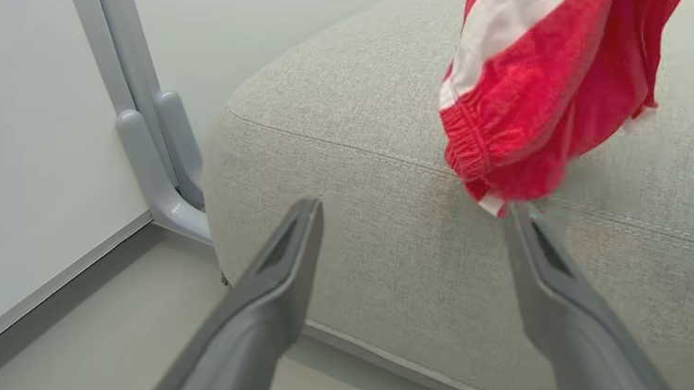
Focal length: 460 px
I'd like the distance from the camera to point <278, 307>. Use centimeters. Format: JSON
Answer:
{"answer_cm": 7.9}
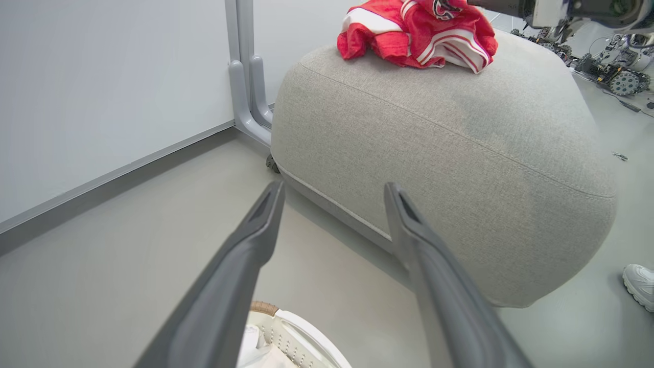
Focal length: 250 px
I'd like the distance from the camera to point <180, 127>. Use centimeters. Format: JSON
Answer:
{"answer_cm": 57.9}
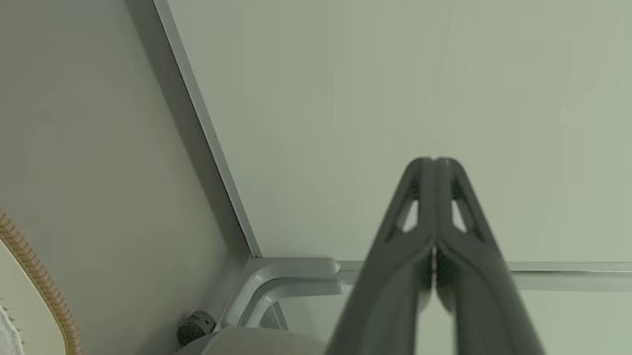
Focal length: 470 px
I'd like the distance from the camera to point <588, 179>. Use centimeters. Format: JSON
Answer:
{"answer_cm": 70.0}
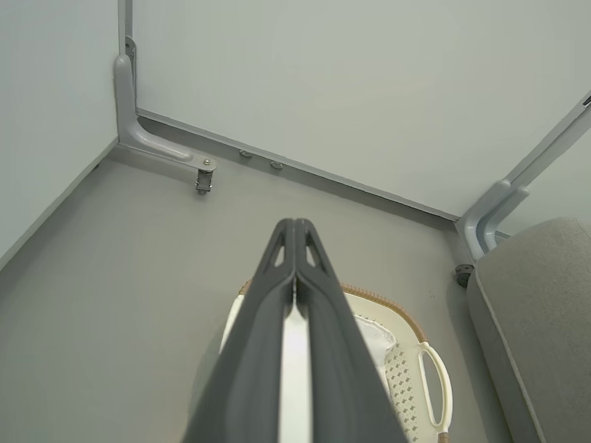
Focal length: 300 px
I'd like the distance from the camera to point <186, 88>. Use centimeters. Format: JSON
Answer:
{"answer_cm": 66.1}
